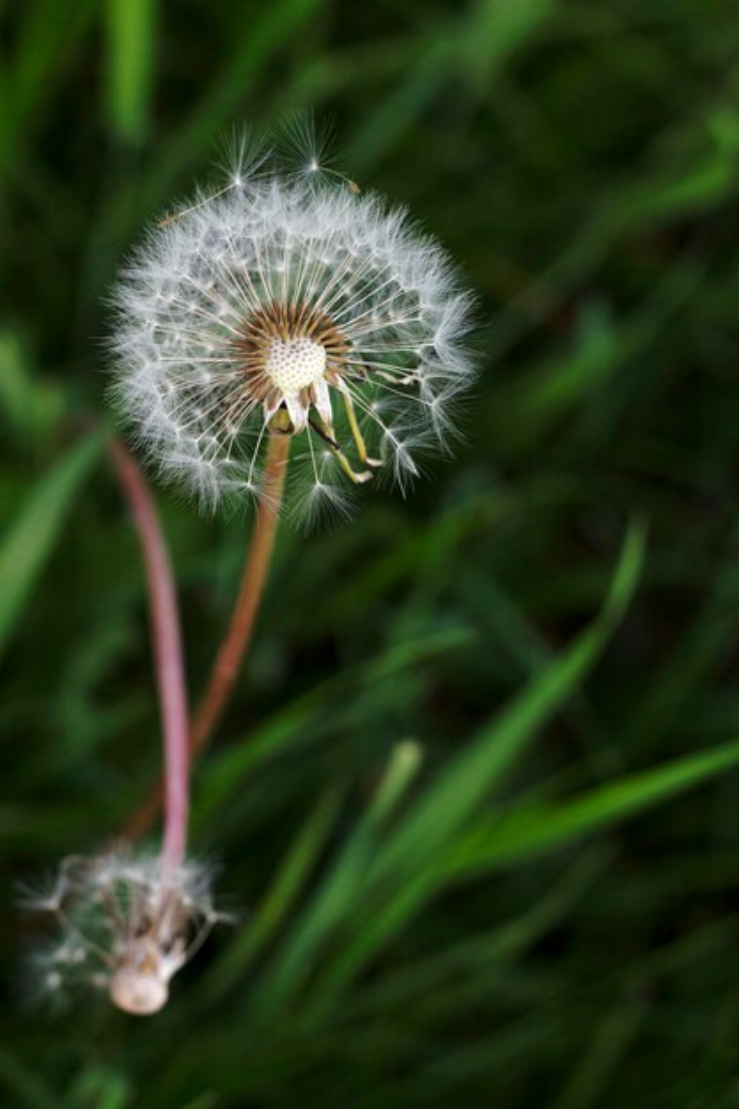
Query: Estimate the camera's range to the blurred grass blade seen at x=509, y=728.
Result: 31.6 centimetres
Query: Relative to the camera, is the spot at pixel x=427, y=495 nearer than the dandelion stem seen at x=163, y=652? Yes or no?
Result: no
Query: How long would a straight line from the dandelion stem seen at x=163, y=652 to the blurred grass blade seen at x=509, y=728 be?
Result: 8.1 centimetres
